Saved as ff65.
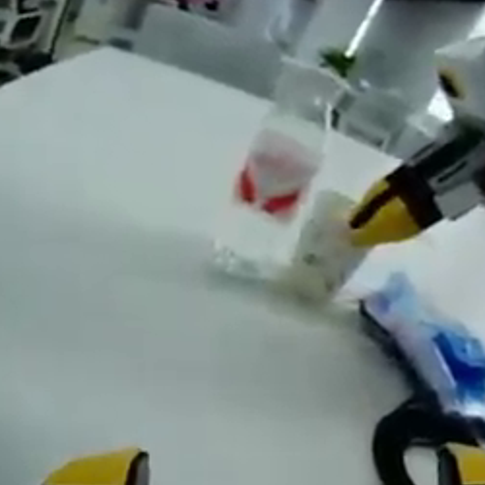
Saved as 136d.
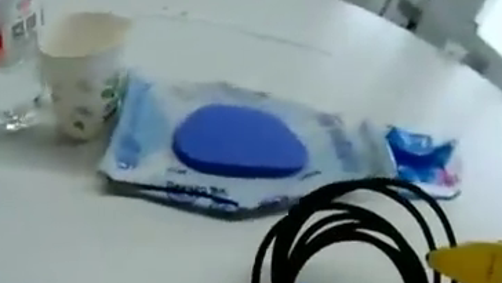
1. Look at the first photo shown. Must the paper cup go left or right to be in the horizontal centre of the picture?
left
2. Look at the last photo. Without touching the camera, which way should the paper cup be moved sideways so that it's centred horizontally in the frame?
right
